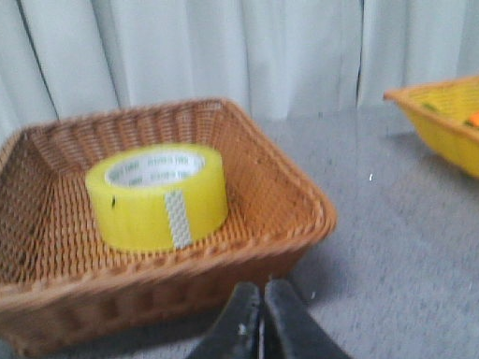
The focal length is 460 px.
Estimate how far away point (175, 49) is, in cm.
61.4
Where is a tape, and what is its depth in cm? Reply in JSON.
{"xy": [158, 194], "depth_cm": 33.1}
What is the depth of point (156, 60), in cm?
61.8
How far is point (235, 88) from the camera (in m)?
0.662
